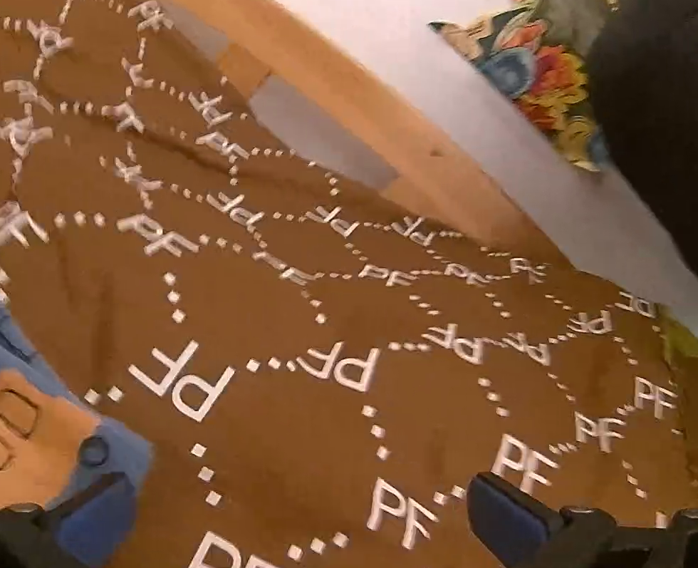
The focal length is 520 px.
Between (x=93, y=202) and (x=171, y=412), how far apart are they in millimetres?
104

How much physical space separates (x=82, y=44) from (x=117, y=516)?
35.8 centimetres

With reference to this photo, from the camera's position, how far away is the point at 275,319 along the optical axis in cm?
22.9

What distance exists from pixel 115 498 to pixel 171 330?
99 millimetres

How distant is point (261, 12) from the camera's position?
0.421m

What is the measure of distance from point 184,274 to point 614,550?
190 mm

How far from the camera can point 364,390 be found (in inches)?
8.63

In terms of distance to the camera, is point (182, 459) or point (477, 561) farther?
point (477, 561)

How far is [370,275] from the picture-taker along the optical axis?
31.9cm

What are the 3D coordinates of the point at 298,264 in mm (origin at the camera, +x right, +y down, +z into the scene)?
(-28, -11, 299)

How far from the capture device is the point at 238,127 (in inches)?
16.15

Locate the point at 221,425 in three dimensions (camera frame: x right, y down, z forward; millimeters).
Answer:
(-45, 50, 182)

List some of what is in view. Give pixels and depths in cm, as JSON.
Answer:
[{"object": "floral cloth", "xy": [560, 73], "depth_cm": 51.2}, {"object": "bedspread", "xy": [296, 322], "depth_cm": 23.6}]

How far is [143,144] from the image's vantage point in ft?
1.029

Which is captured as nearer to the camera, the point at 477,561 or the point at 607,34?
the point at 477,561

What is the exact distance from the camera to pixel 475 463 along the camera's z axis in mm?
220

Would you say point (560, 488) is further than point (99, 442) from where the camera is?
Yes

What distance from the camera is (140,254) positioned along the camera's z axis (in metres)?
0.211
